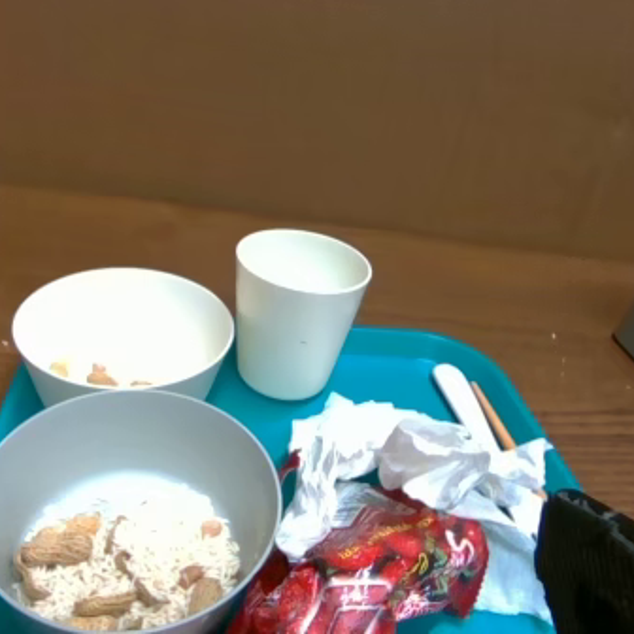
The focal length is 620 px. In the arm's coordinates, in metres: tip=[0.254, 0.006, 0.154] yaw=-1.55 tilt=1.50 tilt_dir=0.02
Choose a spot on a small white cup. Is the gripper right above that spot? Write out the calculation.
Small white cup: pixel (304, 272)
Where the gripper would land: below the image
Offset right in the image ≈ 0.048 m
Offset up in the image ≈ 0.271 m
Image right, in the arm's axes = (cos(yaw), sin(yaw)) = (cos(-1.55), sin(-1.55)) = (0.021, -1.000)
Image up, in the arm's axes = (-sin(yaw), cos(yaw)) = (1.000, 0.021)
Move = offset right × image right + offset up × image up = 0.048 × (0.021, -1.000) + 0.271 × (1.000, 0.021) = (0.272, -0.042) m
New position = tip + move = (0.254, 0.006) + (0.272, -0.042) = (0.526, -0.036) m
Distance to move = √(0.272² + (-0.042)²) = 0.275 m
Lined up (within 0.02 m)? 0.275 ≥ 0.02, so no
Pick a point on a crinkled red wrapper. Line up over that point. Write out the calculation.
Crinkled red wrapper: pixel (395, 567)
Where the gripper would land: below the image
Offset right in the image ≈ 0.066 m
Offset up in the image ≈ 0.071 m
Image right, in the arm's axes = (cos(yaw), sin(yaw)) = (cos(-1.55), sin(-1.55)) = (0.021, -1.000)
Image up, in the arm's axes = (-sin(yaw), cos(yaw)) = (1.000, 0.021)
Move = offset right × image right + offset up × image up = 0.066 × (0.021, -1.000) + 0.071 × (1.000, 0.021) = (0.072, -0.065) m
New position = tip + move = (0.254, 0.006) + (0.072, -0.065) = (0.326, -0.059) m
Distance to move = √(0.072² + (-0.065)²) = 0.097 m
Lined up before moving (within 0.02 m)? 0.097 ≥ 0.02, so no
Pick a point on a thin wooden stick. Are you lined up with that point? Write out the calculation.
Thin wooden stick: pixel (487, 408)
Where the gripper would land: below the image
Offset right in the image ≈ 0.171 m
Offset up in the image ≈ 0.229 m
Image right, in the arm's axes = (cos(yaw), sin(yaw)) = (cos(-1.55), sin(-1.55)) = (0.021, -1.000)
Image up, in the arm's axes = (-sin(yaw), cos(yaw)) = (1.000, 0.021)
Move = offset right × image right + offset up × image up = 0.171 × (0.021, -1.000) + 0.229 × (1.000, 0.021) = (0.233, -0.166) m
New position = tip + move = (0.254, 0.006) + (0.233, -0.166) = (0.487, -0.160) m
Distance to move = √(0.233² + (-0.166)²) = 0.286 m
Lined up (within 0.02 m)? 0.286 ≥ 0.02, so no
